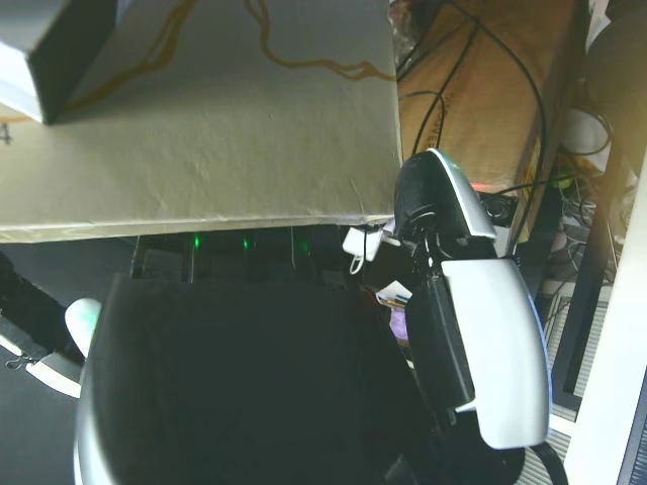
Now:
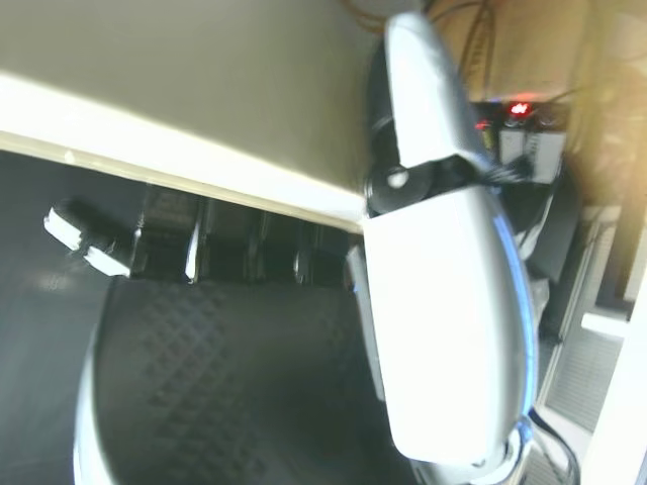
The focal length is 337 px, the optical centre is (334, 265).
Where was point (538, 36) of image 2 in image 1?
[488, 129]
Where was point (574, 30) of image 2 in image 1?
[522, 128]
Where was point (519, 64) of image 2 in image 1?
[469, 153]
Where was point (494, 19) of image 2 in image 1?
[449, 108]
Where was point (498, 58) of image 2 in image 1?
[450, 144]
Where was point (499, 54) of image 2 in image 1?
[452, 141]
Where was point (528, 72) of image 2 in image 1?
[477, 162]
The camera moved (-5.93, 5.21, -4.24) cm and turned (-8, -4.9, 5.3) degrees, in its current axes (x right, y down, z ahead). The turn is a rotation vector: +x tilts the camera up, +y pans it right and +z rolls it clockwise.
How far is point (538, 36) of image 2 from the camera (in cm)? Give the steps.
In image 1: (488, 129)
Lens distortion: too large to triangulate
Estimated depth ≈ 53.9 cm
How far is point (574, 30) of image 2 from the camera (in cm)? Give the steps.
In image 1: (522, 128)
Lens distortion: too large to triangulate
Estimated depth ≈ 51.0 cm
